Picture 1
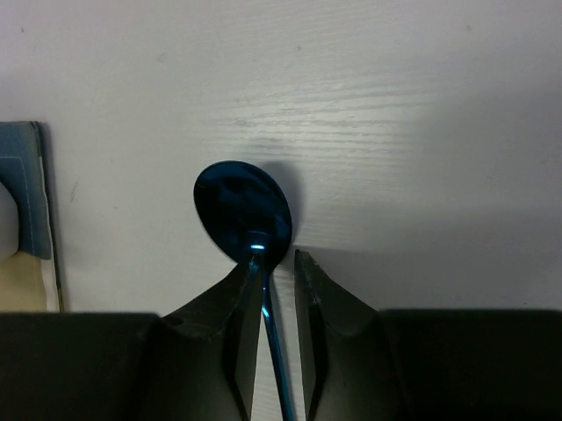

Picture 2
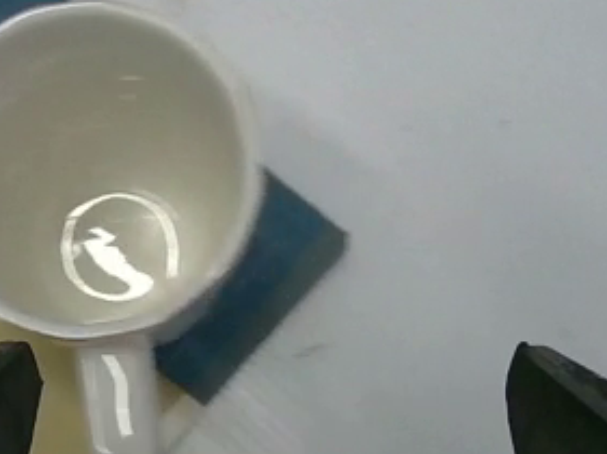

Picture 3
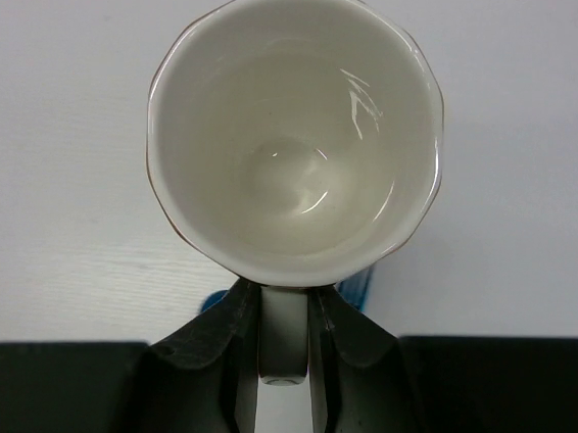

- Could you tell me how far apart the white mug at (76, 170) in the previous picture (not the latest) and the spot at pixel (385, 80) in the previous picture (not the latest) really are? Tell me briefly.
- Roughly 13.1 centimeters.
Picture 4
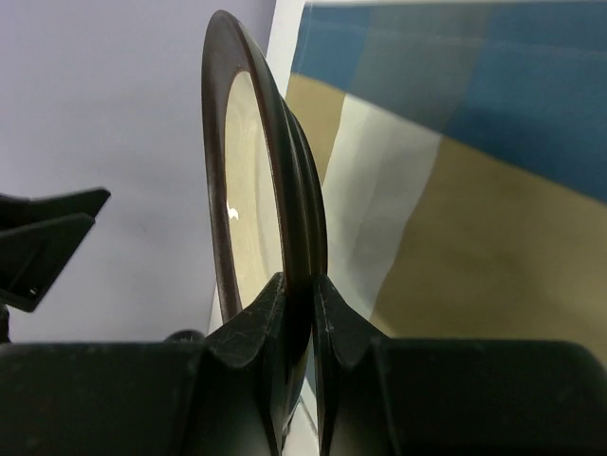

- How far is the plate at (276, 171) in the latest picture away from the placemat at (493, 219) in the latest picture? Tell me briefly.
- Roughly 15.0 centimeters in a straight line.
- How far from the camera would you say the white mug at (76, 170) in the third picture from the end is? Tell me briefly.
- 26.7 centimeters or so.
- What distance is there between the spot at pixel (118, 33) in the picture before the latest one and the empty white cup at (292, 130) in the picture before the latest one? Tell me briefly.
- I'd say 26.7 centimeters.
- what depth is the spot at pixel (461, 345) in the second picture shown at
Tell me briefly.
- Approximately 31.6 centimeters.
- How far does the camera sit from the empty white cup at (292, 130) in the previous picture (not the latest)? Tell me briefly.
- I'd estimate 15.0 centimeters.
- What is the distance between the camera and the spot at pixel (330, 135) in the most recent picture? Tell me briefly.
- The spot at pixel (330, 135) in the most recent picture sits about 38.1 centimeters away.
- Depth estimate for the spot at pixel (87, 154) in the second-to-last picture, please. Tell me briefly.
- The spot at pixel (87, 154) in the second-to-last picture sits about 30.8 centimeters away.
